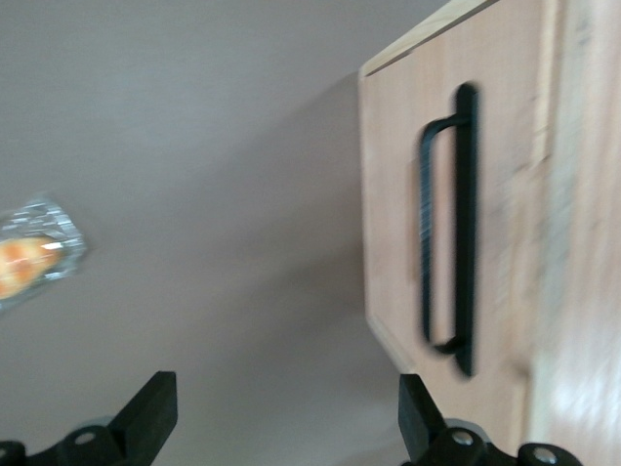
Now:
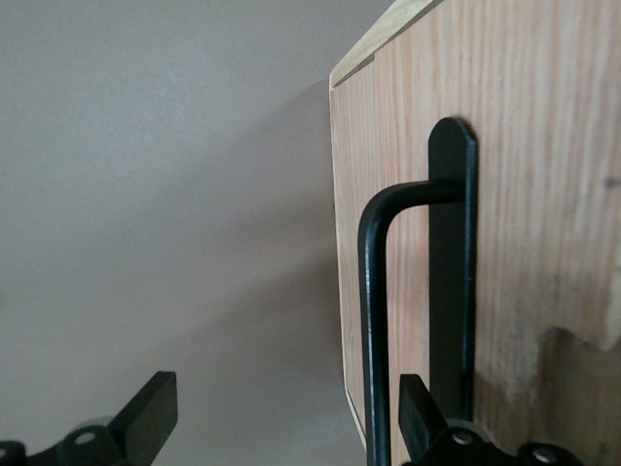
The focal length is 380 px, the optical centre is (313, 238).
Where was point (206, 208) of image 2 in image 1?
[262, 164]
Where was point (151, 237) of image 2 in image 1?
[219, 187]
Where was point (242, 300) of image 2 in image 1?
[287, 239]
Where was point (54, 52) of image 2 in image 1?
[154, 42]
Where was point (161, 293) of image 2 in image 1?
[225, 232]
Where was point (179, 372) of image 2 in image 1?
[236, 298]
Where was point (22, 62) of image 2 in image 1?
[131, 49]
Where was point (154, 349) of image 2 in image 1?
[218, 278]
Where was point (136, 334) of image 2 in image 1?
[204, 266]
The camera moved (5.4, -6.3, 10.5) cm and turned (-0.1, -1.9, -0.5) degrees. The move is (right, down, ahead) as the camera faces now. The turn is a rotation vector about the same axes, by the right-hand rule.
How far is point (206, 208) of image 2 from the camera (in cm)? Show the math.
Match in image 1: (262, 164)
Lens distortion: small
Without the rotation = (262, 164) rotated by (0.1, 1.9, 0.5) degrees = (275, 163)
Parallax in x = 275 - 206 = 69 px
Pixels from centre = 275 - 313 = -38 px
Depth = (focal length · move right - pixels from centre · move ahead) / parallax = (380 · 5.4 - (-38) · 10.5) / 69 = (2052 - (-399)) / 69 = 2451 / 69 = 35.5 cm
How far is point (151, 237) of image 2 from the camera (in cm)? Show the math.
Match in image 1: (219, 187)
Lens distortion: small
Without the rotation = (219, 187) rotated by (0.1, 1.9, 0.5) degrees = (233, 186)
Parallax in x = 233 - 151 = 82 px
Pixels from centre = 233 - 313 = -80 px
Depth = (focal length · move right - pixels from centre · move ahead) / parallax = (380 · 5.4 - (-80) · 10.5) / 82 = (2052 - (-840)) / 82 = 2892 / 82 = 35.3 cm
